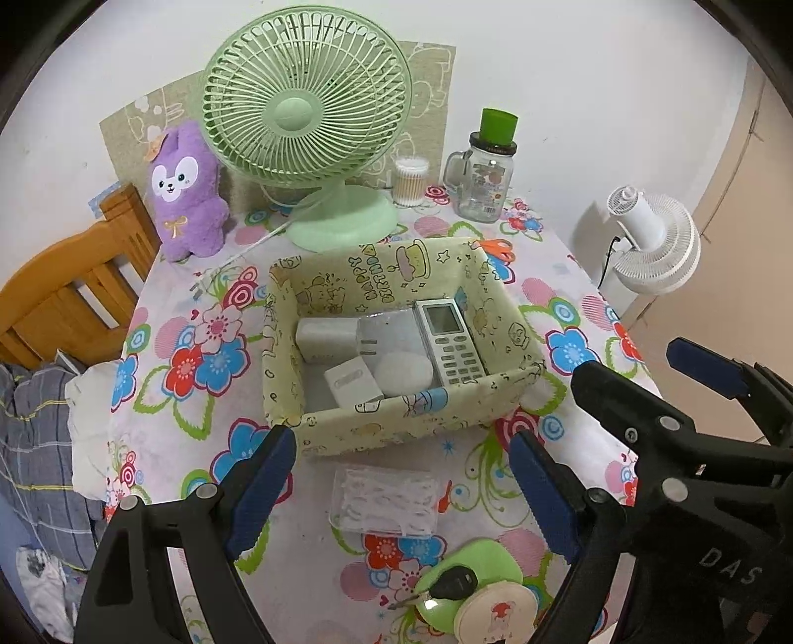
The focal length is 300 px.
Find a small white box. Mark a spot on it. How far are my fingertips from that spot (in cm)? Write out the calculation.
Where the fingertips would meet: at (399, 425), depth: about 13.1 cm
Small white box: at (353, 382), depth: about 26.1 cm
Ahead = object depth - fingertip depth = 26.1 - 13.1 = 13.0 cm
Right of the fingertips: about -4.0 cm
Down from the fingertips: about -0.4 cm
Total distance = sqrt(ahead^2 + right^2 + down^2) = sqrt(13.0^2 + (-4.0)^2 + (-0.4)^2) = 13.6 cm
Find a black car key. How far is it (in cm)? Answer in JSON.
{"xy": [454, 582], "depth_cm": 18.7}
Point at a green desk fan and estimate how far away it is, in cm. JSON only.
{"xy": [308, 109], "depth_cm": 19.9}
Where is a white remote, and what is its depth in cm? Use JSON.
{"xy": [449, 342], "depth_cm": 29.4}
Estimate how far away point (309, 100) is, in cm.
19.1
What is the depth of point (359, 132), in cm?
23.8
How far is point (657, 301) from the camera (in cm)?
96.6
